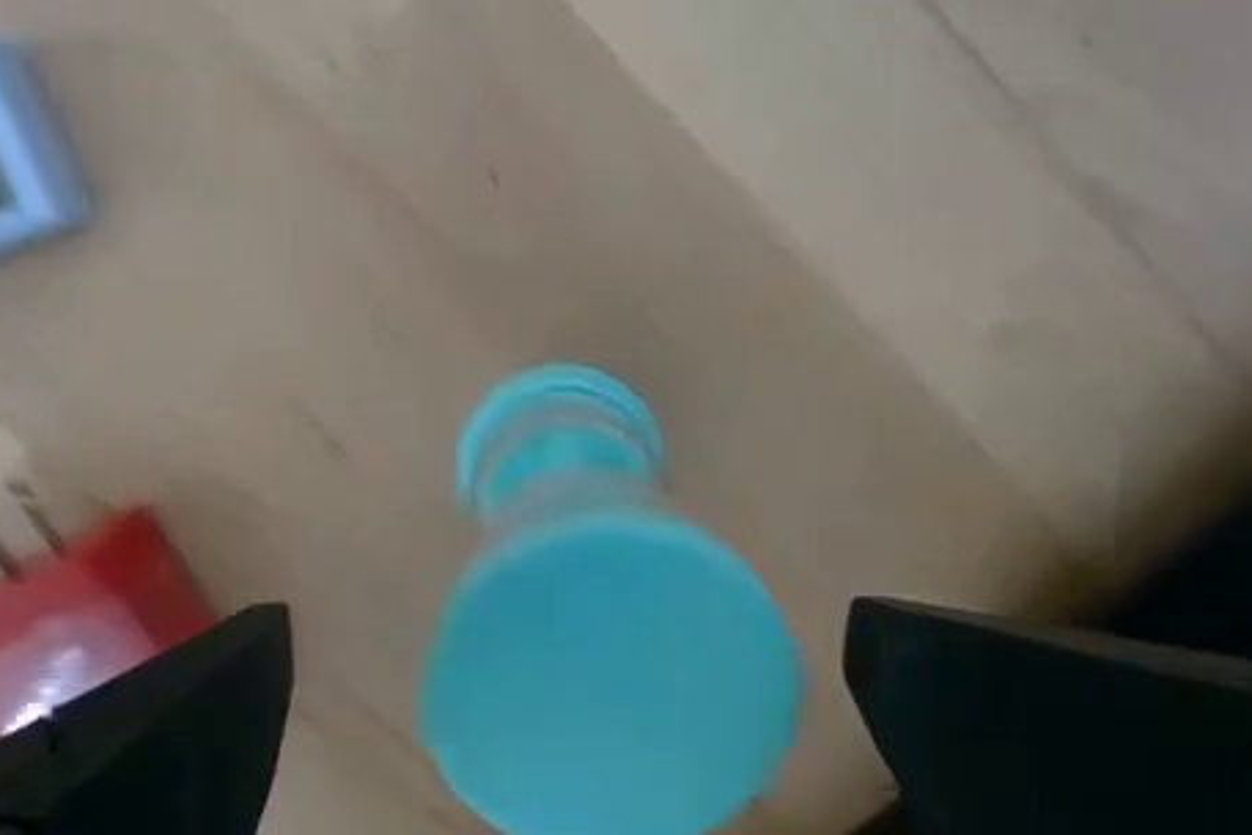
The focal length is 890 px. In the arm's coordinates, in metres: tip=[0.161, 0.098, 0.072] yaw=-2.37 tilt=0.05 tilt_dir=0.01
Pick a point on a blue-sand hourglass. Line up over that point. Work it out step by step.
Blue-sand hourglass: pixel (613, 663)
Going straight down, the gripper lands at: (582, 644)
Offset right in the picture ~ 0.002 m
Offset up in the picture ~ 0.008 m, ignoring height (the point only appears below the landing spot because of the viewpoint)
Picture right, in the arm's axes = (cos(yaw), sin(yaw)) = (cos(-2.37), sin(-2.37)) = (-0.717, -0.697)
Picture up, in the arm's axes = (-sin(yaw), cos(yaw)) = (0.697, -0.717)
Move = offset right * picture right + offset up * picture up = 0.002 * (-0.717, -0.697) + 0.008 * (0.697, -0.717) = (0.004, -0.007) m
Goal = tip + move = (0.161, 0.098) + (0.004, -0.007) = (0.165, 0.091) m
Distance to move = sqrt(0.004**2 + (-0.007)**2) = 0.008 m
Lined up to begin with (within 0.02 m)? 0.008 < 0.02, so yes
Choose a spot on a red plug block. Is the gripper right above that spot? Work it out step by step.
Red plug block: pixel (80, 613)
Going straight down, the gripper lands at: (582, 644)
Offset right in the picture ~ -0.096 m
Offset up in the picture ~ -0.027 m, ignoring height (the point only appears above the landing spot because of the viewpoint)
Picture right, in the arm's axes = (cos(yaw), sin(yaw)) = (cos(-2.37), sin(-2.37)) = (-0.717, -0.697)
Picture up, in the arm's axes = (-sin(yaw), cos(yaw)) = (0.697, -0.717)
Move = offset right * picture right + offset up * picture up = -0.096 * (-0.717, -0.697) + (-0.027) * (0.697, -0.717) = (0.050, 0.086) m
Goal = tip + move = (0.161, 0.098) + (0.050, 0.086) = (0.211, 0.184) m
Distance to move = sqrt(0.050**2 + 0.086**2) = 0.099 m
Lined up (within 0.02 m)? 0.099 >= 0.02, so no
